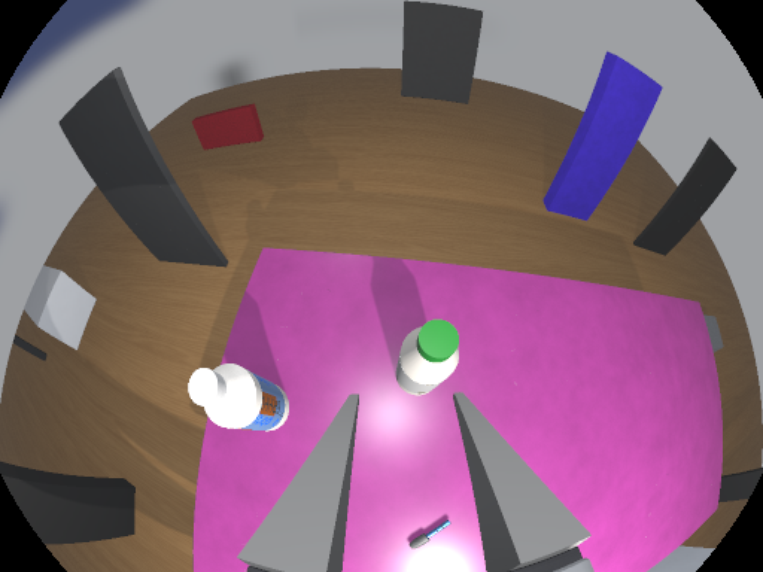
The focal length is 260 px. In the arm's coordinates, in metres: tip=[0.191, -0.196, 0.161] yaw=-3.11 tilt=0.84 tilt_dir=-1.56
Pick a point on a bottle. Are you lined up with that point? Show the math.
Bottle: at (432, 349)
Where the gripper would land if lowered straight down: (393, 413)
Offset right in the image ≈ 0.022 m
Offset up in the image ≈ 0.038 m
Image right, in the arm's axes = (cos(yaw), sin(yaw)) = (cos(-3.11), sin(-3.11)) = (-1.000, -0.032)
Image up, in the arm's axes = (-sin(yaw), cos(yaw)) = (0.032, -1.000)
Move = offset right × image right + offset up × image up = 0.022 × (-1.000, -0.032) + 0.038 × (0.032, -1.000) = (-0.021, -0.039) m
New position = tip + move = (0.191, -0.196) + (-0.021, -0.039) = (0.170, -0.235) m
Distance to move = √((-0.021)² + (-0.039)²) = 0.044 m
Lined up (within 0.02 m)? 0.044 ≥ 0.02, so no
